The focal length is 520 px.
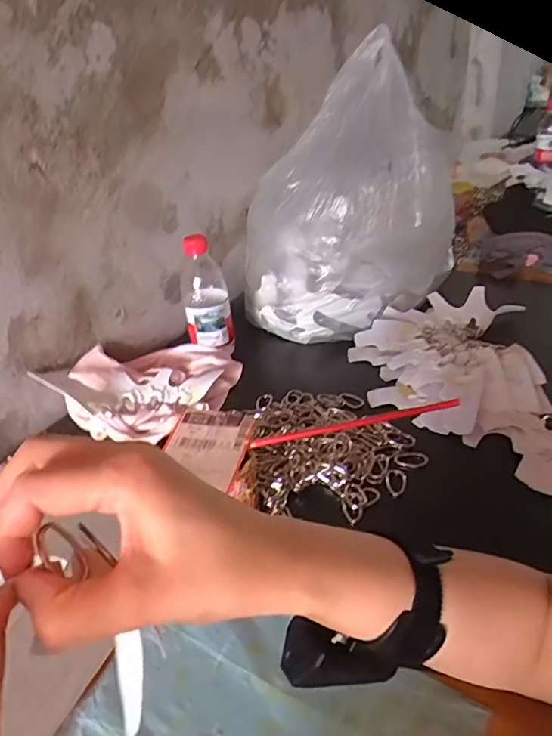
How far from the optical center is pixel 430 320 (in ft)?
2.344

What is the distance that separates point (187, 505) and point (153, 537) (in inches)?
0.68

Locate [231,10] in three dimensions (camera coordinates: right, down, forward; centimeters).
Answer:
(-6.4, -51.2, 73.9)

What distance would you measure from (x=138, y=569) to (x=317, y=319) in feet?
1.924

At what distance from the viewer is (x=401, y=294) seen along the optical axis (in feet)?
2.544

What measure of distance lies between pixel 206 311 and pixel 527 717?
21.26 inches

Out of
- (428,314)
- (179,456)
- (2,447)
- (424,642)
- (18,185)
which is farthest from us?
(428,314)

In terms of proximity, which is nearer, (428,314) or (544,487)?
(544,487)

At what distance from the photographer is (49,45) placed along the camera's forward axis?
53.3 centimetres

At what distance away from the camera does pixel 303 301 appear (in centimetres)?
75.0

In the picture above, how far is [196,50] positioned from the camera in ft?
2.246

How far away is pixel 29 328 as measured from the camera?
23.73 inches

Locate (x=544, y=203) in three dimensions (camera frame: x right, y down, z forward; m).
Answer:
(0.636, -0.390, 1.225)

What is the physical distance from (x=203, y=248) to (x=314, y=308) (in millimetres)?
179

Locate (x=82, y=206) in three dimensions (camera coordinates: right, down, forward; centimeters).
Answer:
(-23.1, -19.2, 61.4)

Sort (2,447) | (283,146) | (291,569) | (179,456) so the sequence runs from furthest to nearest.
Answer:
(283,146) > (2,447) > (179,456) > (291,569)

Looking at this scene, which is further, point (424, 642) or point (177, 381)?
point (177, 381)

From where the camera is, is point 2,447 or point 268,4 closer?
point 2,447

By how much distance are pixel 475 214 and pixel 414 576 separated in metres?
1.099

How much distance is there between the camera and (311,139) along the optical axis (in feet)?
2.217

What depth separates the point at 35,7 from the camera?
0.510 m

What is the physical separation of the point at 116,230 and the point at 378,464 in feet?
1.422

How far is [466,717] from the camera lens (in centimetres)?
34.5
